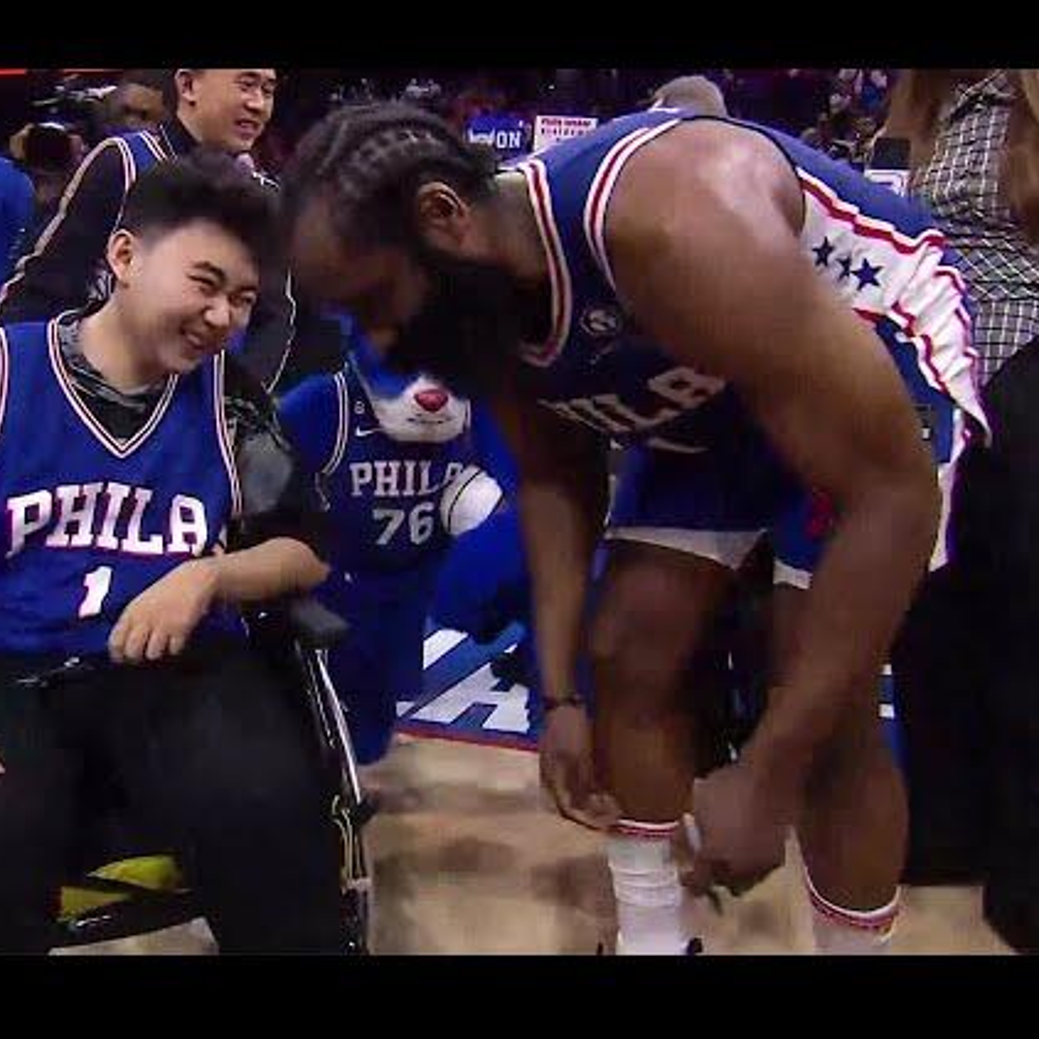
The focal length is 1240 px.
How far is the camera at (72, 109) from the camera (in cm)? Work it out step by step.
Opposite edges: (30, 120), (110, 120)
True size ≈ 9.0 cm
Size in pixels = 110 − 30 = 80 px
Distance from the camera = focal length × true size ÷ size in pixels = 1240 × 9.0 ÷ 80 = 139.5 cm
